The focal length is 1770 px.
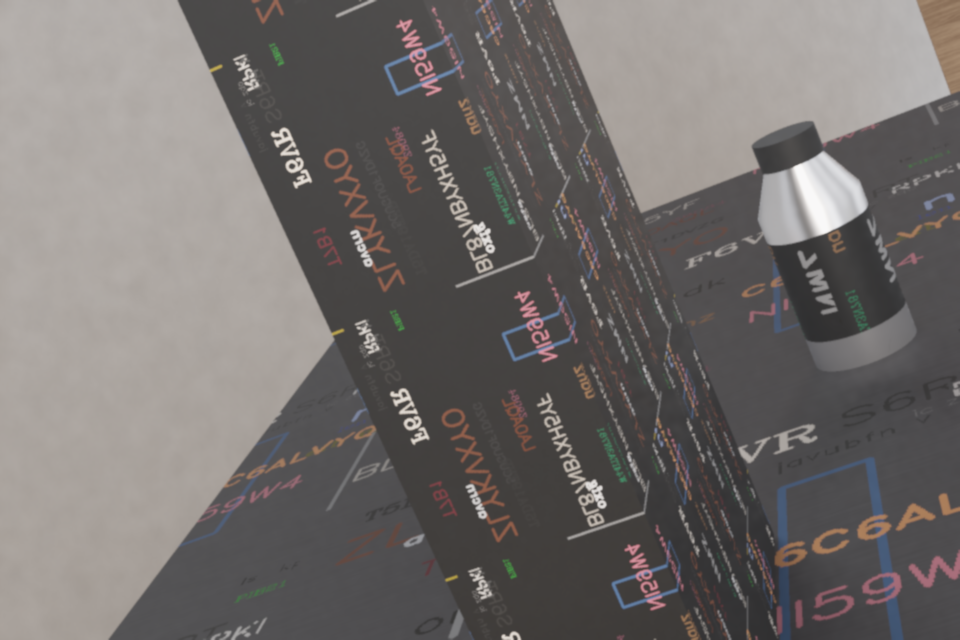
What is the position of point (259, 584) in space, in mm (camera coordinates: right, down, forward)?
(-108, 130, 868)

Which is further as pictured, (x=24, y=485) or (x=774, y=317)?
(x=24, y=485)

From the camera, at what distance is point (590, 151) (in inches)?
22.79

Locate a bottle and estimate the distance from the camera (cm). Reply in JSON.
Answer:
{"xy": [829, 252], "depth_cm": 79.0}

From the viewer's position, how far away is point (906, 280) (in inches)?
35.25

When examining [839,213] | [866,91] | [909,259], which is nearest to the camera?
[839,213]

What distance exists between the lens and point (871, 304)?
796 millimetres

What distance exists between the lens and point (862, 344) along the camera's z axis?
2.624 ft

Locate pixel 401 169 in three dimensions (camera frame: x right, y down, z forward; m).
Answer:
(-0.019, -0.037, 0.435)

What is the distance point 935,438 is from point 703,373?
111mm

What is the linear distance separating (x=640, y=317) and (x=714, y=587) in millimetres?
92

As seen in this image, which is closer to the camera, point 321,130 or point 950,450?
point 321,130

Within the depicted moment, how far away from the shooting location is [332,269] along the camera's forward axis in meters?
0.445

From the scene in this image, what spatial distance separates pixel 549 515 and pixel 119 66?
3116 millimetres

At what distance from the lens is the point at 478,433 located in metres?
0.453

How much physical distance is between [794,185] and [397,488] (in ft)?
0.886

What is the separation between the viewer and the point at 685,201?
1296 millimetres

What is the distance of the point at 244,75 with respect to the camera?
0.434m
